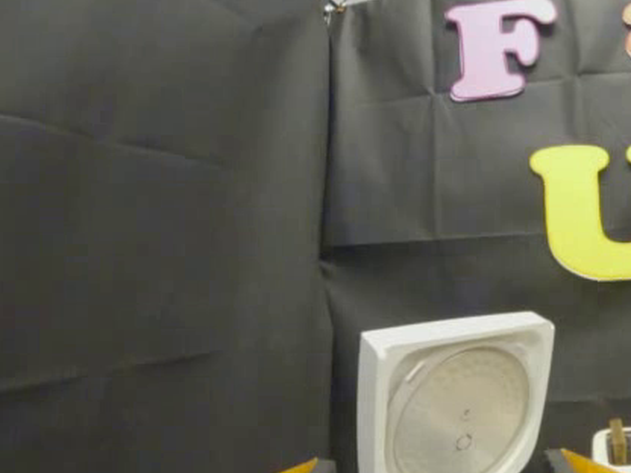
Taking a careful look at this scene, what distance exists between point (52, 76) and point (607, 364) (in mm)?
1214

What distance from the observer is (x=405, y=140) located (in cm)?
123.0

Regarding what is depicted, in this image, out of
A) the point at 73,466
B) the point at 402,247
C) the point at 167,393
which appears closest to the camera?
the point at 73,466

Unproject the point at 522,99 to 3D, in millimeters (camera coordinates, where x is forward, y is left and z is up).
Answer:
(1071, -494, 393)

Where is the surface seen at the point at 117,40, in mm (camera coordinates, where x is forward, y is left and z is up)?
(787, 389, 405)

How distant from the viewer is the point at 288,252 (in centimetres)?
116.5

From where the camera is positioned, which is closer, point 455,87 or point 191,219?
point 191,219

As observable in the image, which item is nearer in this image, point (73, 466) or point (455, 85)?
point (73, 466)

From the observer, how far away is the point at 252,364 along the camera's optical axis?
101.1 cm

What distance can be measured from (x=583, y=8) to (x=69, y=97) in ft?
4.037

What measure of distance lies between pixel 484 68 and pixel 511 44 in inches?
4.39

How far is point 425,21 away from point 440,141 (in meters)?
0.472

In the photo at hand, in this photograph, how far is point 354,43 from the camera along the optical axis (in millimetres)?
1420

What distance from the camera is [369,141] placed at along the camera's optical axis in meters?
1.292

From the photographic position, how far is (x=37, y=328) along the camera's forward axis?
0.633 meters

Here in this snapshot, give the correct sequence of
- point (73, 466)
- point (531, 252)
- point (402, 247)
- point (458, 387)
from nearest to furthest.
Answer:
point (458, 387), point (73, 466), point (531, 252), point (402, 247)

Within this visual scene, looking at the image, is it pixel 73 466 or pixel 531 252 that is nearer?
pixel 73 466

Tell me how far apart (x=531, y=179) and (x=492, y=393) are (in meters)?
0.678

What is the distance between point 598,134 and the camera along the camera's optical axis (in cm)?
94.6

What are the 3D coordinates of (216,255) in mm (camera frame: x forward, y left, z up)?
(979, 205, -42)

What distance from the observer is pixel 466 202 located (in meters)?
1.097

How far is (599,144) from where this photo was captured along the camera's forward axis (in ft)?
3.086

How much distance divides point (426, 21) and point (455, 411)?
124.7 cm
